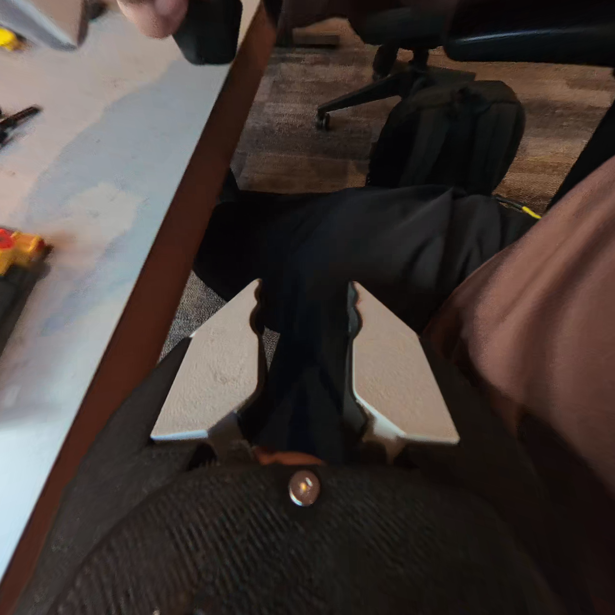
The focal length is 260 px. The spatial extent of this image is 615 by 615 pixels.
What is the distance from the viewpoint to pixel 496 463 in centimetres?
5.7

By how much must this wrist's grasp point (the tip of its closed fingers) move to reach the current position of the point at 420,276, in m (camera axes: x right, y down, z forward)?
(0.083, -0.008, 0.038)

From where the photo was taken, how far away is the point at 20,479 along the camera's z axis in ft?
0.27

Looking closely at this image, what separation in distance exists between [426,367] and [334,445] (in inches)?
3.86

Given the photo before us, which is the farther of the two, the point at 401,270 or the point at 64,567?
the point at 401,270

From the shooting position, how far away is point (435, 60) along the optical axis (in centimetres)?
117.6

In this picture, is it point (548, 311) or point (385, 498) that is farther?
point (548, 311)

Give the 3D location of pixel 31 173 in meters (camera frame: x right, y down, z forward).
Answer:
(-0.143, -0.069, 0.133)

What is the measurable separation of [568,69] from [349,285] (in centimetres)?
185.7

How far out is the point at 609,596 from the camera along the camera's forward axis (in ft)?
0.23

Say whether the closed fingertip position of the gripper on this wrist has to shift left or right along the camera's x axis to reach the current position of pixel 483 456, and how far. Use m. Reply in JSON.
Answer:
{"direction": "right", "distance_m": 0.040}

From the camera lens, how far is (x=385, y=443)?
6.5cm

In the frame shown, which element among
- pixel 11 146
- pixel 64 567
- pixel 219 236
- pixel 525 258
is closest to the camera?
pixel 64 567

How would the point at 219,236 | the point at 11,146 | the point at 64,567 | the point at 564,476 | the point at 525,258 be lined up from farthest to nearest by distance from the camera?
the point at 219,236
the point at 11,146
the point at 525,258
the point at 564,476
the point at 64,567

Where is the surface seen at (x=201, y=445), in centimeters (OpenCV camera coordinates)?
(-2.5, 3.3, 6.2)

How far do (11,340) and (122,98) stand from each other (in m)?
0.15

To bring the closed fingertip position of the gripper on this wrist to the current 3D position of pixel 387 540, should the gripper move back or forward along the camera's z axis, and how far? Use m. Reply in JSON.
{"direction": "back", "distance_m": 0.109}

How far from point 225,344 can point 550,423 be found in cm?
9.9

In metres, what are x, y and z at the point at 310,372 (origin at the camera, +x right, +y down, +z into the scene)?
(0.002, 0.042, 0.168)

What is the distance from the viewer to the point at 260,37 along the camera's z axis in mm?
191

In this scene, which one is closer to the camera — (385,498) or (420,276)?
(385,498)

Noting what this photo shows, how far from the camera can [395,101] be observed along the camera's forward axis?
44.51 inches

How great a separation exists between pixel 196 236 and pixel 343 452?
151 mm

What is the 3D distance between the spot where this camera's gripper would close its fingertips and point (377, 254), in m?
0.08

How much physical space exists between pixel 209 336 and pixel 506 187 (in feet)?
4.02

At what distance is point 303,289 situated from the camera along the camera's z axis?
199 mm

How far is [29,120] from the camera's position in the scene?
14.9cm
